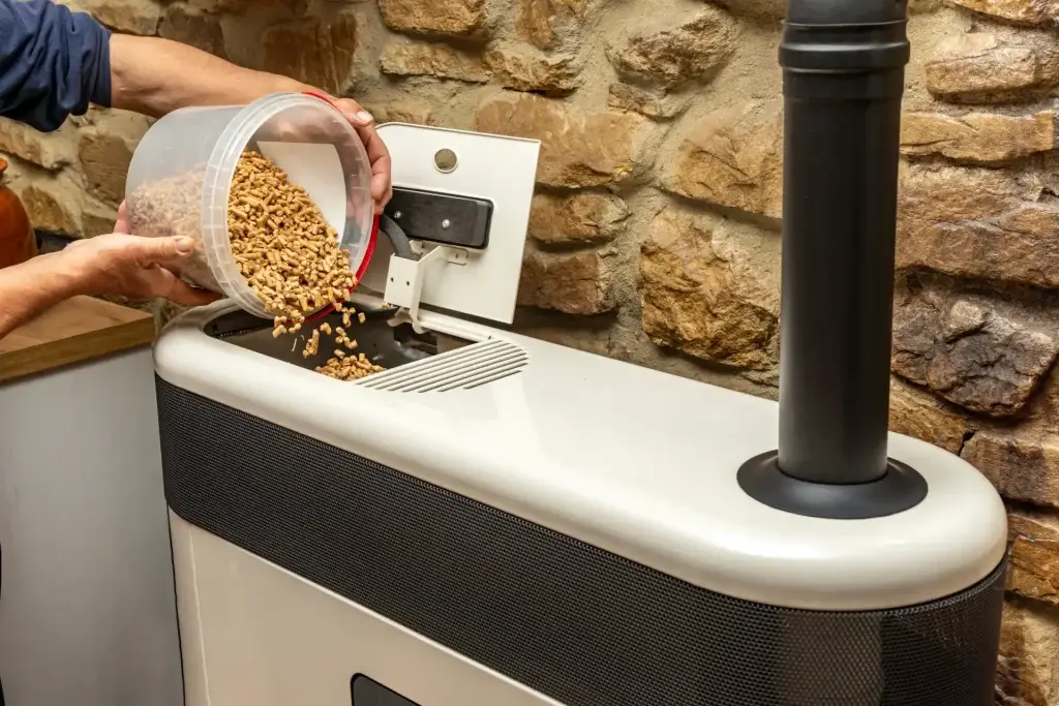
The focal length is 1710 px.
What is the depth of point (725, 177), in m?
1.654
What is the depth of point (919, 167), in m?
1.514
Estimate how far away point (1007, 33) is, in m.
1.446
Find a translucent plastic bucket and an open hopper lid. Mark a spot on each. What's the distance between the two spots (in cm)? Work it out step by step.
Translucent plastic bucket: pixel (208, 172), depth ≈ 162.4 cm
Open hopper lid: pixel (454, 220), depth ≈ 173.7 cm
Gap in the image plane ≈ 23.3 cm
Depth gap = 173.7 - 162.4 = 11.3 cm
Distance = √(gap in the image plane² + depth gap²) = √(23.3² + 11.3²) = 25.9 cm
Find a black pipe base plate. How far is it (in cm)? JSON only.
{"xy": [831, 495], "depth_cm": 133.9}
